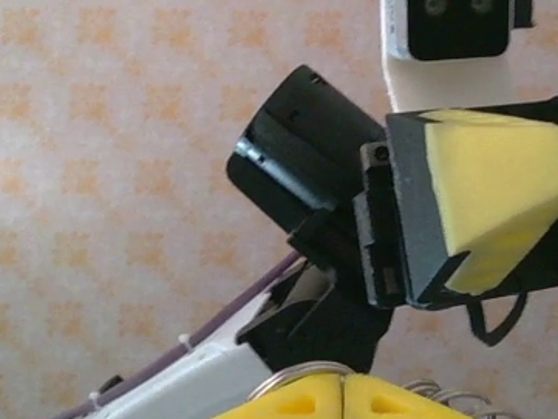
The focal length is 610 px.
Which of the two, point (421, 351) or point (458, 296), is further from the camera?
point (421, 351)

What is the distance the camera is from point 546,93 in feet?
2.405

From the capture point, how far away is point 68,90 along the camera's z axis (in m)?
0.779

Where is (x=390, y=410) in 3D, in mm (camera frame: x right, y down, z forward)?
(15, 27, 80)

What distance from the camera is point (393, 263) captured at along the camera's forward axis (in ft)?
0.690

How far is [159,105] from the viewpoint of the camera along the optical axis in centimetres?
77.3

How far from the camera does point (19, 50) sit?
777 millimetres

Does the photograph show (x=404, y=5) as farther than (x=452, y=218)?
Yes

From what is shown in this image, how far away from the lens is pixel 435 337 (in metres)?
0.792

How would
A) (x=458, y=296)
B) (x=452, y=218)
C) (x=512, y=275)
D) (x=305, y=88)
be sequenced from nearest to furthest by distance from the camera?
(x=452, y=218)
(x=458, y=296)
(x=512, y=275)
(x=305, y=88)

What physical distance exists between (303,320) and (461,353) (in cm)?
55.4

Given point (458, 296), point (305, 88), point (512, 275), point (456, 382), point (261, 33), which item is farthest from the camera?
point (456, 382)

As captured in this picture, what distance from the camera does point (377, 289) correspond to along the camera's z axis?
0.211 m

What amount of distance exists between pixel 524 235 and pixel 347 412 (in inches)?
3.52

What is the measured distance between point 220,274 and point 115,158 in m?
0.198

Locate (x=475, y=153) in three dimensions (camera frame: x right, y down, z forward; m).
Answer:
(0.047, -0.013, 0.141)

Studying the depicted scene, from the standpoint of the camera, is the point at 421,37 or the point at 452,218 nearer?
the point at 452,218

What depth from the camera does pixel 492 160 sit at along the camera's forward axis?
0.454 ft

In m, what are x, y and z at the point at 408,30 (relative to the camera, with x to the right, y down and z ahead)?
(0.045, -0.062, 0.204)

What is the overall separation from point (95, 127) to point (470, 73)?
643mm

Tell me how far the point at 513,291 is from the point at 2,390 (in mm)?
804

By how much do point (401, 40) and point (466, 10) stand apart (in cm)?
2.5

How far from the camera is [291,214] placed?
1.075 feet
